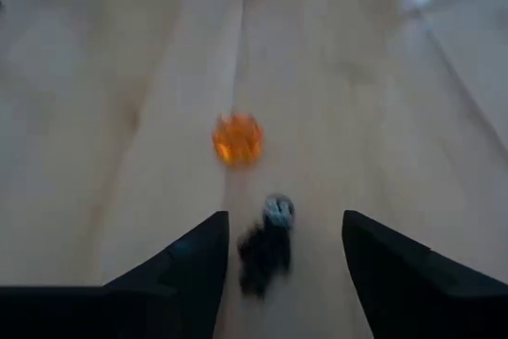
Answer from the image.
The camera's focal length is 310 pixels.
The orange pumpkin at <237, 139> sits 0.05 m from the gripper's fingertips.
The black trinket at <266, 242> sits 0.01 m from the gripper's fingertips.
